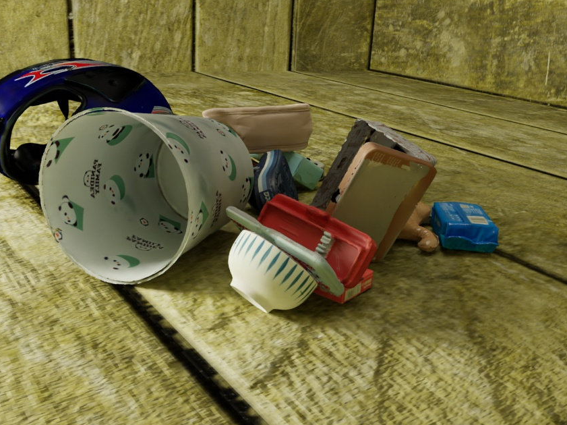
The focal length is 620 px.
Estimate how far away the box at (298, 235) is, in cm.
81.8
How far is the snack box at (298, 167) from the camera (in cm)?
130.9
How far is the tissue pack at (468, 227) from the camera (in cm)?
105.6
